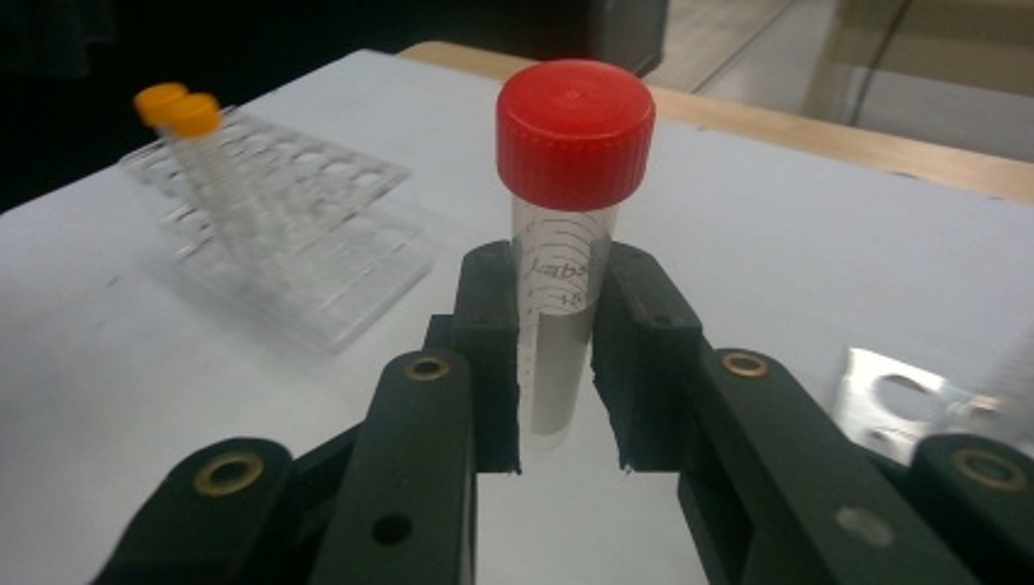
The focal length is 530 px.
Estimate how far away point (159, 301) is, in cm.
32.4
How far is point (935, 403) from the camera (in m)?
0.16
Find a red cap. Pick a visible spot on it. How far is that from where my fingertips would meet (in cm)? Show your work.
Where the fingertips would meet: at (558, 323), depth ≈ 11.2 cm
Red cap: at (576, 103), depth ≈ 6.5 cm
Forward = object depth - fingertip depth = 6.5 - 11.2 = -4.7 cm
Right of the fingertips ≈ -0.1 cm
Down from the fingertips ≈ -3.0 cm
Straight-line distance = sqrt(forward^2 + right^2 + down^2) = sqrt((-4.7)^2 + (-0.1)^2 + (-3.0)^2) = 5.6 cm
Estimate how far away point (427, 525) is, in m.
0.05
